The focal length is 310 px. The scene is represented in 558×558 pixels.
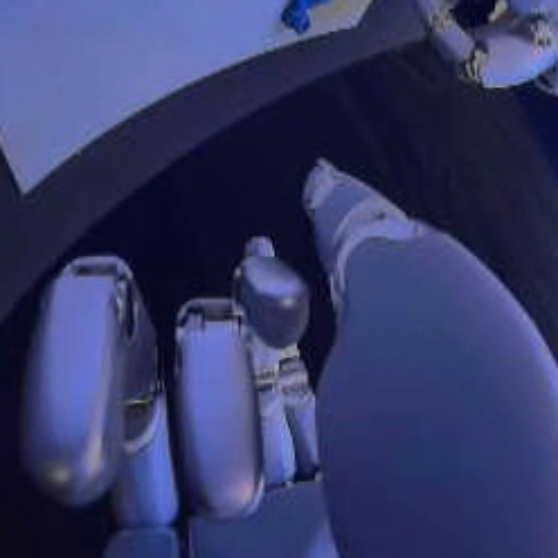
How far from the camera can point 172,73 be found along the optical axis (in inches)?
7.73

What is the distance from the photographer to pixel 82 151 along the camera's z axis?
18.1 centimetres

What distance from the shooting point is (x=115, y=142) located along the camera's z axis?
8.16 inches

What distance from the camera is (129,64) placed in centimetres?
15.9

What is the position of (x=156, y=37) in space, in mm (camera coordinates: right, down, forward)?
(-80, -117, 160)

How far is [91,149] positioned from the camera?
0.19m

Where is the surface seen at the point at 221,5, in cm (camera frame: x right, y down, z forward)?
(-4.6, -14.8, 17.7)

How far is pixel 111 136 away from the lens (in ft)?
0.65

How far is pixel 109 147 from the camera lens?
0.670 ft

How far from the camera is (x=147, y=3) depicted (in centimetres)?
13.5

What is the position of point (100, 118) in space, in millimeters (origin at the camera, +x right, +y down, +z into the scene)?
(-118, -82, 172)

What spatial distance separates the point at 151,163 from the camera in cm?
26.8
